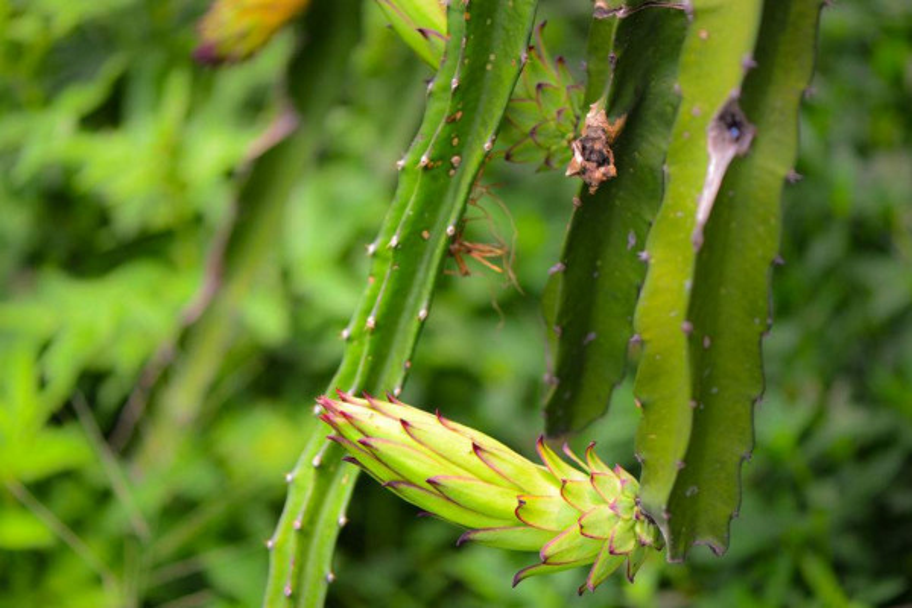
> The dried flower remnant near (x=595, y=149) from the surface at (x=699, y=503), distance, in m?
0.14
> Of the surface at (x=699, y=503) and the surface at (x=575, y=383), which is a longer way from the camera?
surface at (x=575, y=383)
> Need depth of the dried flower remnant near (x=595, y=149) from the camera. I need it in m.
0.63
> distance from camera to the surface at (x=616, y=324), in m?
0.67
